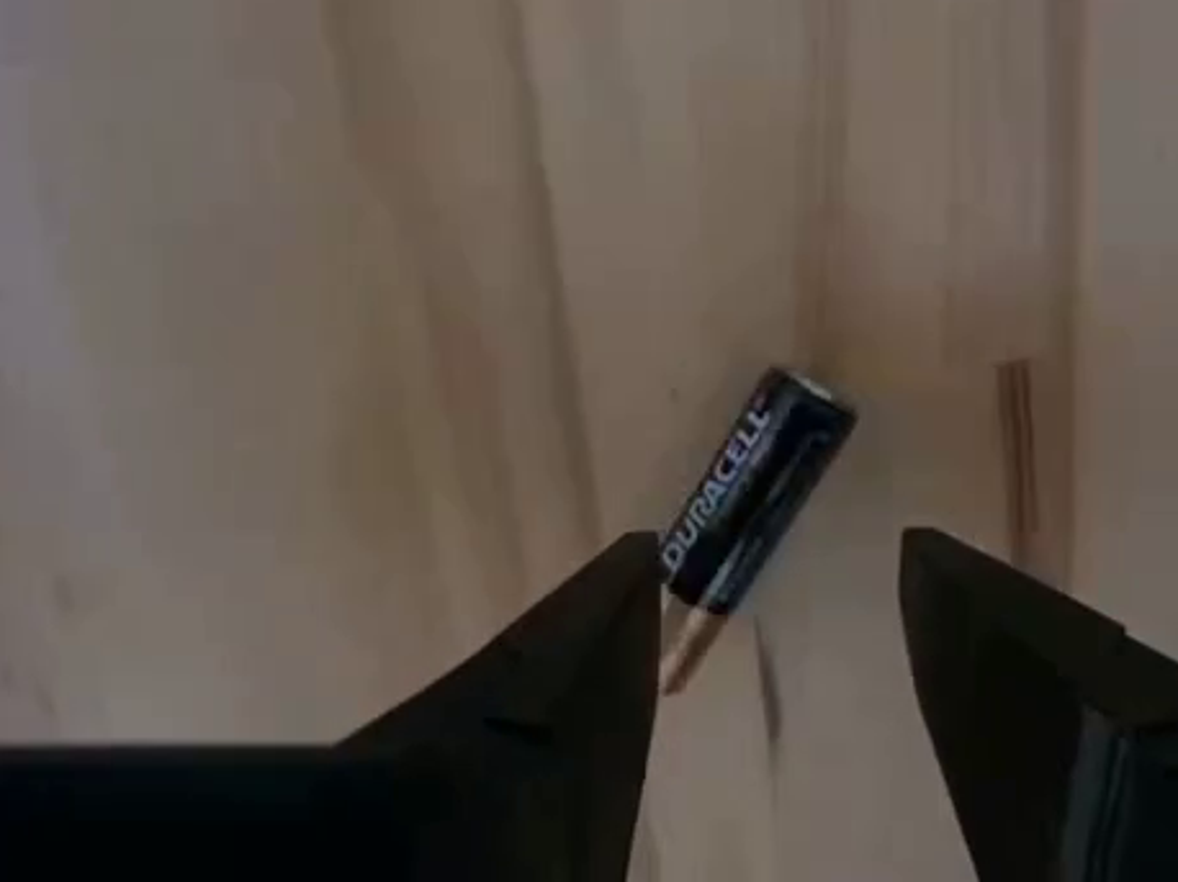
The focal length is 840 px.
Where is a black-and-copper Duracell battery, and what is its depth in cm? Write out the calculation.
Position in the image: (793, 428)
Edge pixels: (687, 503), (769, 555)
Apparent size = √((769 − 687)² + (555 − 503)²) = 97 px
Actual size ≈ 1.4 cm
Distance = focal length × actual size / apparent size = 840 × 1.4 / 97 = 12.1 cm
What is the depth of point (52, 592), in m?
0.129
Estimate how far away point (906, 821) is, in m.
0.135
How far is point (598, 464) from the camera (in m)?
0.121
